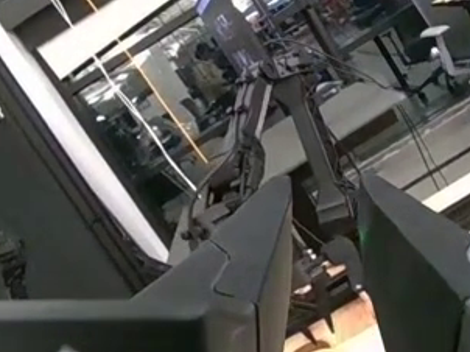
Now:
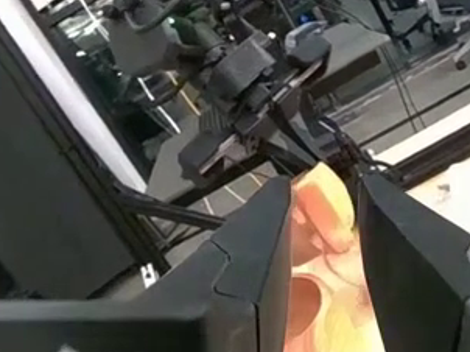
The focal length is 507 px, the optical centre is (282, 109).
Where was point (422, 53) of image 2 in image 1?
[438, 106]
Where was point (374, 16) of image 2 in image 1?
[388, 71]
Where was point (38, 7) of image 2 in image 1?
[60, 76]
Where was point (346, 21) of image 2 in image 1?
[361, 80]
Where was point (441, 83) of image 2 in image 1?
[459, 135]
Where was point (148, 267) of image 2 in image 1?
hidden
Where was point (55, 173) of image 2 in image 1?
[76, 241]
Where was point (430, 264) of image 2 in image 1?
on the gripper
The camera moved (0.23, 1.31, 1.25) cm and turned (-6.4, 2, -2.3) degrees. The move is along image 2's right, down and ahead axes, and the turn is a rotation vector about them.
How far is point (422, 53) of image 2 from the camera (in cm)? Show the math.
Same point in image 1: (438, 106)
Lens distortion: small
Corrected for the turn = (438, 106) rotated by (6.4, -2, 2.3) degrees = (421, 55)
Parallax in y = 55 - 53 = 2 px, too small to triangulate
Depth by eye ~ 420.9 cm
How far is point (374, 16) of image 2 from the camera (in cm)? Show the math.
Same point in image 1: (388, 71)
Lens distortion: small
Corrected for the turn = (388, 71) rotated by (6.4, -2, 2.3) degrees = (374, 18)
Parallax in y = 18 - 16 = 2 px, too small to triangulate
Depth by eye ~ 414.2 cm
